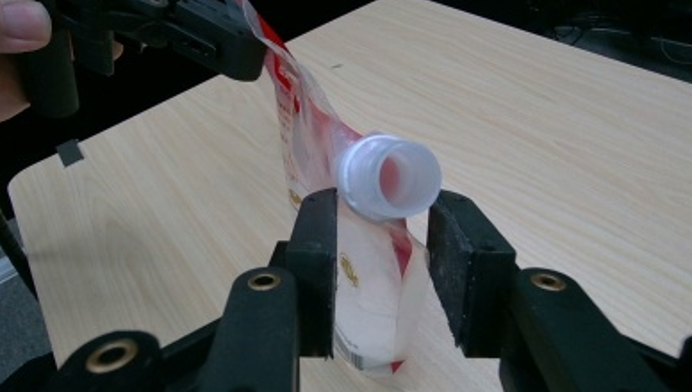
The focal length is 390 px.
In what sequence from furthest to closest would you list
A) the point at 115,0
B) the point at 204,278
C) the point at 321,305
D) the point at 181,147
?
the point at 181,147 → the point at 204,278 → the point at 115,0 → the point at 321,305

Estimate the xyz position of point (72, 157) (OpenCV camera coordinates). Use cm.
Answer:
(-30.3, -4.2, 42.8)

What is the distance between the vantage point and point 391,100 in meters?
0.429

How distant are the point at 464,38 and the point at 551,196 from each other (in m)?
0.274

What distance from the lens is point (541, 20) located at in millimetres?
1454

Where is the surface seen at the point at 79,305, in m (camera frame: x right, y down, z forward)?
(-0.209, 0.086, 0.304)

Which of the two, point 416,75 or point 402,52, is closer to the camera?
point 416,75

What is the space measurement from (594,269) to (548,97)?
0.208 metres

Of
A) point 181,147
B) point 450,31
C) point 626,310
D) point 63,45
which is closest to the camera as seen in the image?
point 63,45

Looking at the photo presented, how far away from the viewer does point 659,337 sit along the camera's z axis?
238 mm

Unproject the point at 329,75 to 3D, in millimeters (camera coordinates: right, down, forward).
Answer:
(-21, -148, 476)

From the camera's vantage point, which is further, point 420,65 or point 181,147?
point 420,65

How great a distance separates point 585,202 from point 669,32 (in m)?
1.706

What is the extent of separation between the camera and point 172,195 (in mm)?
371

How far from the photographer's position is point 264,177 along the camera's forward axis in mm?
372

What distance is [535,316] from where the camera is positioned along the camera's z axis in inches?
2.35

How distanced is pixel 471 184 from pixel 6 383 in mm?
473

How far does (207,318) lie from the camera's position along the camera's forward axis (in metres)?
0.283

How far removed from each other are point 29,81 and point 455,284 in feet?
0.800

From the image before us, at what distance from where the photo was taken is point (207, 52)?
17.1cm

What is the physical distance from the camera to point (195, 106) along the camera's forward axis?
0.467 metres

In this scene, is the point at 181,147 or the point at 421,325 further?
the point at 181,147

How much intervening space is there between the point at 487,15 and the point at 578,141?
1.302m
